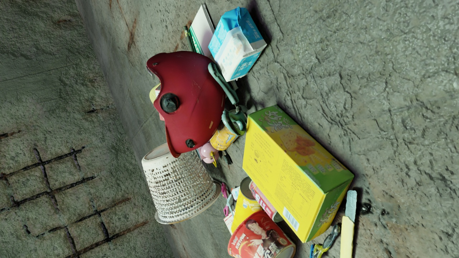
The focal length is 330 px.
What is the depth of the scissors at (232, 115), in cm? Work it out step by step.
Opposite edges: (214, 62), (241, 135)
Physical span across the line of sight ≈ 15.7 cm
Apparent span = √((241 - 214)² + (135 - 62)²) = 78 px
Distance from the camera = focal length · physical span / apparent span = 330 · 15.7 / 78 = 66.4 cm
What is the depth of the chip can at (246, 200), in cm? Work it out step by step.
Opposite edges: (245, 177), (233, 232)
Physical span across the line of sight ≈ 14.4 cm
Apparent span = √((245 - 233)² + (232 - 177)²) = 56 px
Distance from the camera = focal length · physical span / apparent span = 330 · 14.4 / 56 = 84.9 cm
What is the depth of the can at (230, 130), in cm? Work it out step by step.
Opposite edges: (241, 110), (221, 150)
Physical span across the line of sight ≈ 11.1 cm
Apparent span = √((241 - 221)² + (150 - 110)²) = 45 px
Distance from the camera = focal length · physical span / apparent span = 330 · 11.1 / 45 = 81.4 cm
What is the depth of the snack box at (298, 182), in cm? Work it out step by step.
Opposite edges: (248, 115), (333, 220)
Physical span across the line of sight ≈ 25.1 cm
Apparent span = √((333 - 248)² + (220 - 115)²) = 135 px
Distance from the camera = focal length · physical span / apparent span = 330 · 25.1 / 135 = 61.4 cm
